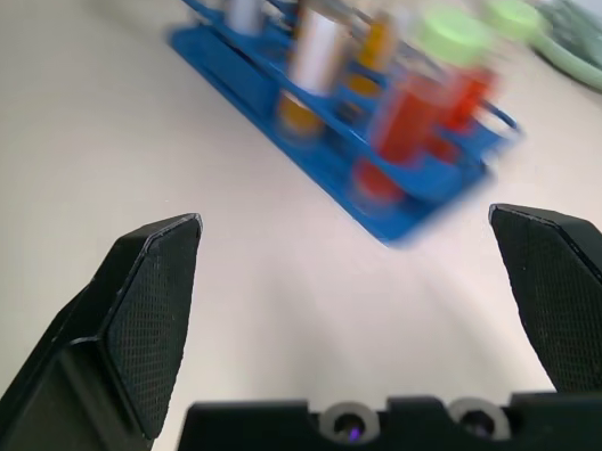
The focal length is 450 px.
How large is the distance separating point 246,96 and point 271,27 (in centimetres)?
5.5

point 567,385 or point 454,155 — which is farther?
point 454,155

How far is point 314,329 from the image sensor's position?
220 mm

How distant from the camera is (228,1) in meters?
0.28

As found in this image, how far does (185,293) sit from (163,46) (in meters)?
0.29

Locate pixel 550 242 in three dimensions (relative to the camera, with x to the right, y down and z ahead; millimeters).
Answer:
(45, 3, 80)

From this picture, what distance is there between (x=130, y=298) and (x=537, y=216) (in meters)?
0.07

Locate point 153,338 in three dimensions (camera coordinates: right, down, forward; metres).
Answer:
(-0.025, 0.019, 0.076)

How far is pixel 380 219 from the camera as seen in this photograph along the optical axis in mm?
267

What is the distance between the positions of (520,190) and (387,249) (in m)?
0.14

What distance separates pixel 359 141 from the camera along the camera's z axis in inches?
9.52

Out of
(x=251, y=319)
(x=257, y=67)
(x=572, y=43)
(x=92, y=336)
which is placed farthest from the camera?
(x=572, y=43)

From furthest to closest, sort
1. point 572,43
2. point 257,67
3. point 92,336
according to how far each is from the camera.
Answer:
point 572,43 → point 257,67 → point 92,336

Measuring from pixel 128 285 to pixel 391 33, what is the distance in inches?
10.21

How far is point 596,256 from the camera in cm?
7.1

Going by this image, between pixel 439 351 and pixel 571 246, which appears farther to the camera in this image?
pixel 439 351

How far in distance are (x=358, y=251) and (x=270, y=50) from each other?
0.454 feet

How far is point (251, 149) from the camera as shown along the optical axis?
0.29 meters

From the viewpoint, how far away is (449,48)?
0.614 feet

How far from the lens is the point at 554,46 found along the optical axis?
0.50 metres

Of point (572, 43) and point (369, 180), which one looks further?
point (572, 43)

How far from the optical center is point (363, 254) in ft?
0.85

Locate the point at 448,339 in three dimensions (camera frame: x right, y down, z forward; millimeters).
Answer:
(77, 60, 236)
